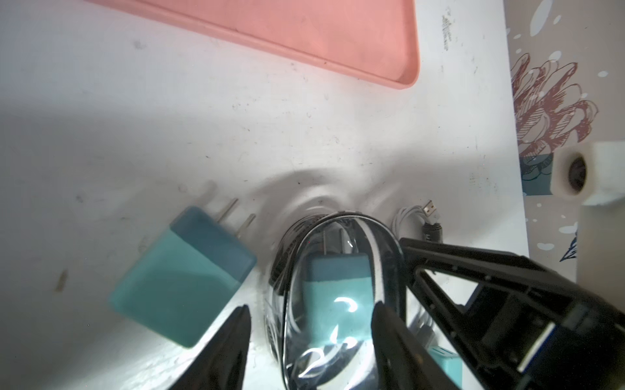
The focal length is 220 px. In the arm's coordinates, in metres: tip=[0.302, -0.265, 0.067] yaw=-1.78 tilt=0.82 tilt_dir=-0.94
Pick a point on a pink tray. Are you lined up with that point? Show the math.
Pink tray: pixel (352, 37)
Where the gripper would land if lowered vertically: (283, 297)
Offset right in the image ≈ 0.074 m
Offset up in the image ≈ 0.184 m
Image right, in the arm's axes = (cos(yaw), sin(yaw)) = (cos(-1.78), sin(-1.78)) = (-0.208, -0.978)
Image up, in the arm's axes = (-sin(yaw), cos(yaw)) = (0.978, -0.208)
Move = offset right × image right + offset up × image up = 0.074 × (-0.208, -0.978) + 0.184 × (0.978, -0.208) = (0.165, -0.111) m
Target = tip + move = (0.302, -0.265) + (0.165, -0.111) = (0.467, -0.376) m
Distance to move = √(0.165² + (-0.111)²) = 0.199 m
Lined up (within 0.02 m)? 0.199 ≥ 0.02, so no
